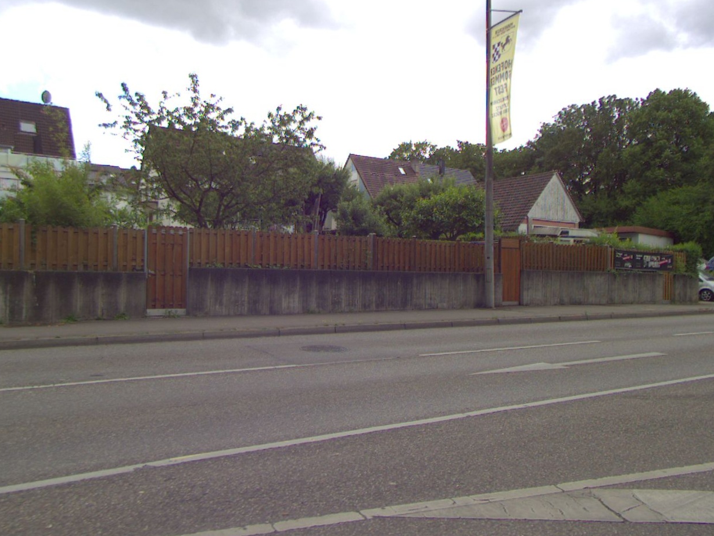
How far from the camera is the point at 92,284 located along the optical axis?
11972 mm

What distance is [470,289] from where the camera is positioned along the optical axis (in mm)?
18861

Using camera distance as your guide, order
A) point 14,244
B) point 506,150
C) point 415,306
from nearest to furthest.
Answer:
point 14,244 → point 415,306 → point 506,150

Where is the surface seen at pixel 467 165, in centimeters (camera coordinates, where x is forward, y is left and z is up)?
(8069, -1504, 1357)

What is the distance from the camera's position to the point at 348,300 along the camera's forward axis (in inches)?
631

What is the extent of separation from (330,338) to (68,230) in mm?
6179

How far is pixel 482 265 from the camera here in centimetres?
1887

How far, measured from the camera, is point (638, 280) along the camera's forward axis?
2468 centimetres

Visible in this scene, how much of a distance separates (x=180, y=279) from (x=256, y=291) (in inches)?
77.3

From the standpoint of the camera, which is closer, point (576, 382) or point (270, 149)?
point (576, 382)

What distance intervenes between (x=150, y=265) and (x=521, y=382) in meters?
8.85

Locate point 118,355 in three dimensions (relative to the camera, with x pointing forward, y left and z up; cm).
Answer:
(820, 354, -124)

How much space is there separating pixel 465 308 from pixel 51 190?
11218 millimetres

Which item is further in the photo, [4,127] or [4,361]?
[4,127]

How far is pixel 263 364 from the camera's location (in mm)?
7923

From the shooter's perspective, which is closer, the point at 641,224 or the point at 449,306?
the point at 449,306

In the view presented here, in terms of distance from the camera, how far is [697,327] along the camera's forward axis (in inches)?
597

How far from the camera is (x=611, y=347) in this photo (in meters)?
10.9

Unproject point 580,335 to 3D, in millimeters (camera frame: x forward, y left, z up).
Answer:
(12588, -4690, -1372)

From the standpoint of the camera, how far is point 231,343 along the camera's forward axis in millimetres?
9667

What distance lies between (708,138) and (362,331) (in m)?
58.7

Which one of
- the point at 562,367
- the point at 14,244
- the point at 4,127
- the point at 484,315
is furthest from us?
the point at 4,127

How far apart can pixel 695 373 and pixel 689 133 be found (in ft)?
212
